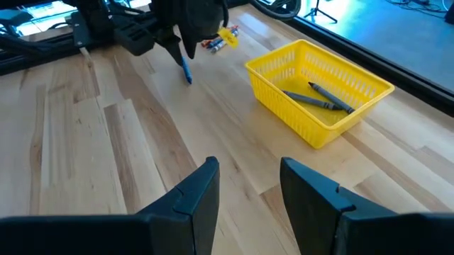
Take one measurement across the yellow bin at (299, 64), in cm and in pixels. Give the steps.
True size ~ 11.5 cm
Edge pixels: (282, 119), (336, 57)
Size in pixels = sqrt((336 - 282)**2 + (119 - 57)**2) = 82 px
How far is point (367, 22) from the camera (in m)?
2.28
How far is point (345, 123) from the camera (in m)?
0.24
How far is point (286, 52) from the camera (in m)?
0.34
